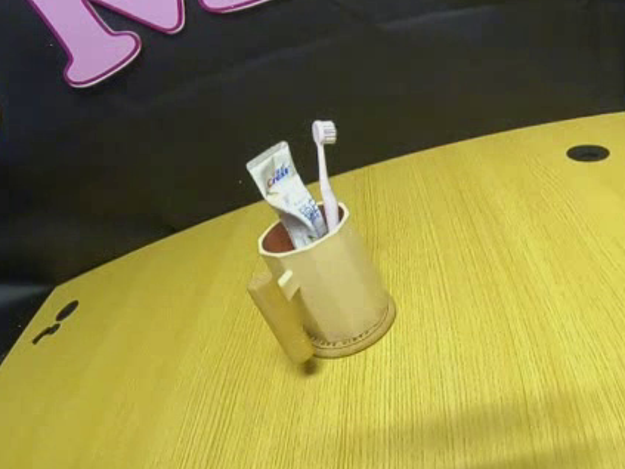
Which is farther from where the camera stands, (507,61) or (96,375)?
(507,61)

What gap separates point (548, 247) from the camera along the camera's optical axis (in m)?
0.393

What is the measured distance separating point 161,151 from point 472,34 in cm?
46.5

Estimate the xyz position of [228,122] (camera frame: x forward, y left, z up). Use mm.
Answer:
(646, 113, 183)

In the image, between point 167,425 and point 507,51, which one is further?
point 507,51

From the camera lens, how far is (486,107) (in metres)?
0.626

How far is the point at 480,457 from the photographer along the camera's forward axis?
0.797ft

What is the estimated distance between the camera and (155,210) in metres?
0.745

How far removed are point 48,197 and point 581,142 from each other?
0.787 m

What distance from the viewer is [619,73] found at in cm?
55.3

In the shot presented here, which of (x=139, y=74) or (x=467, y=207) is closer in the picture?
(x=467, y=207)

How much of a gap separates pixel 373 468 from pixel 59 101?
641 millimetres

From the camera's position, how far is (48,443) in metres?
0.442

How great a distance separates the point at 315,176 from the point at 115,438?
1.616 ft

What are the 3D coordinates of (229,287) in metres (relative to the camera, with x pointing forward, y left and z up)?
(0.558, 0.098, -0.070)

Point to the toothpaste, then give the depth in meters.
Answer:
(281, 181), 0.385 meters

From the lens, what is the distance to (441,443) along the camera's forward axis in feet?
0.868

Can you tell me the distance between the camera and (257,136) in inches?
26.26
